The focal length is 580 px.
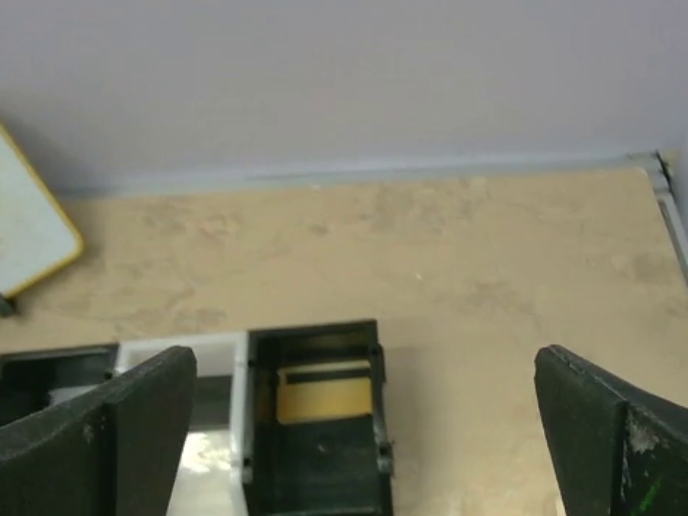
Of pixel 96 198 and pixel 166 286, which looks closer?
pixel 166 286

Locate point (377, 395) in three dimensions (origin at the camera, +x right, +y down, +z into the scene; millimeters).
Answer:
(29, 117, 486)

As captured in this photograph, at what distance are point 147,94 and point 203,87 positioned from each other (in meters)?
0.07

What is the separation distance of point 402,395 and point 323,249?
201 millimetres

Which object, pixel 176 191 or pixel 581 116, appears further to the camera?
pixel 176 191

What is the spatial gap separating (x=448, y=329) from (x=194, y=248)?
31.6 centimetres

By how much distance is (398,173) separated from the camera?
733 millimetres

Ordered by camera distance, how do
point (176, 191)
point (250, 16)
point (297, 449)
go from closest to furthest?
1. point (297, 449)
2. point (250, 16)
3. point (176, 191)

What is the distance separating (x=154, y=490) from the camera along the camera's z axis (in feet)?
0.39

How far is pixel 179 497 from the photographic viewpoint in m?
0.53

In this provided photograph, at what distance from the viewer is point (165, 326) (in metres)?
0.64

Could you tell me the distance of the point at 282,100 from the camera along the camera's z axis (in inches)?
26.41

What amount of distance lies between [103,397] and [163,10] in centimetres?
56.6

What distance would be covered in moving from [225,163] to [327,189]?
5.44 inches

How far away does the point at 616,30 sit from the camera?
578mm

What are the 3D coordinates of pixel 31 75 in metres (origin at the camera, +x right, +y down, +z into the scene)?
(-0.341, -0.199, 0.653)

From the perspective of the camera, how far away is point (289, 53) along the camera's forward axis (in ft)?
2.03

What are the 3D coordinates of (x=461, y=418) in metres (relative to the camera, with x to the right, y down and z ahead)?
(0.113, 0.155, 0.543)

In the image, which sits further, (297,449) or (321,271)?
(321,271)

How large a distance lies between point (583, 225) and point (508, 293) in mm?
132

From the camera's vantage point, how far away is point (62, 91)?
0.67 metres

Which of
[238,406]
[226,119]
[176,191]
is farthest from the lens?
[176,191]

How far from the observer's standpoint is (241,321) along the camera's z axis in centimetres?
63.3
